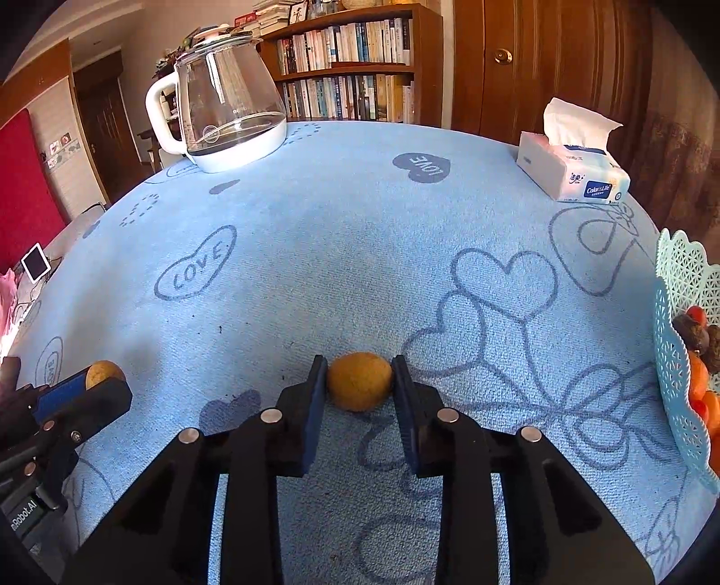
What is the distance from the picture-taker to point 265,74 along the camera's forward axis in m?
0.26

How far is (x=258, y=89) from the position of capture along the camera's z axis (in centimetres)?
26.7

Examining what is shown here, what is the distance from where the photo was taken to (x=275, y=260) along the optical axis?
0.18 m

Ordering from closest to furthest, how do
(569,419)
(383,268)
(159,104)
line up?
(569,419) → (383,268) → (159,104)

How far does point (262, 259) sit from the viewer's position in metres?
0.18

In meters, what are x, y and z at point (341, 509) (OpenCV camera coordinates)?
(-0.007, 0.086, 0.086)

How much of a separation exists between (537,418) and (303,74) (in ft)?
4.63

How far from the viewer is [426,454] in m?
0.07

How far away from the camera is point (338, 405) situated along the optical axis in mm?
112

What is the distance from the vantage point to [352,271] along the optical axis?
0.553ft

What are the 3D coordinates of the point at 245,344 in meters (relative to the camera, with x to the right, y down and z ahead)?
(-0.061, 0.027, 0.141)

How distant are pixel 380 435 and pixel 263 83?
0.39m

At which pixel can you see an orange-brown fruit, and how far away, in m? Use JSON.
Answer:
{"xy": [359, 380], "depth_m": 0.106}

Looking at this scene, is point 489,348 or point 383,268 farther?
point 383,268

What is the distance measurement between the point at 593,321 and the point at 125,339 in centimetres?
31.5

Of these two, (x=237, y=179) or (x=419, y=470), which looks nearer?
(x=419, y=470)

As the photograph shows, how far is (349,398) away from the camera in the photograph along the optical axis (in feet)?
0.35

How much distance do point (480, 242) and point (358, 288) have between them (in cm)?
9.1
